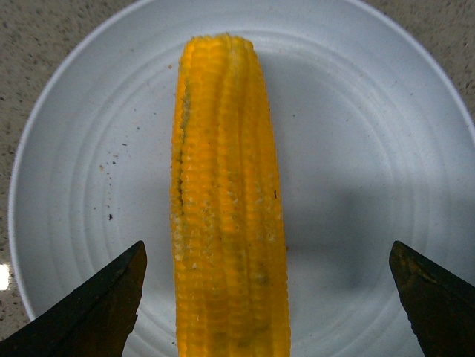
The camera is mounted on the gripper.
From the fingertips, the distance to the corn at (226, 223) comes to 1.7cm.
